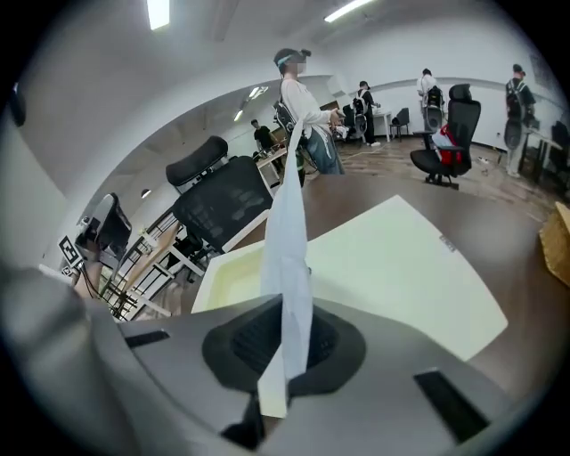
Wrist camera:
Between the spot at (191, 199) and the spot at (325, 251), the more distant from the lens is the spot at (191, 199).
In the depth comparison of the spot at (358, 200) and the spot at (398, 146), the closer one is the spot at (358, 200).
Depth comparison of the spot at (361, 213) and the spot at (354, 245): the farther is the spot at (361, 213).
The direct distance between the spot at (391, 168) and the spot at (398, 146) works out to 1236 mm.
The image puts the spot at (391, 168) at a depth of 1853 mm.
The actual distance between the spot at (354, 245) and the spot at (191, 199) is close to 746 mm.
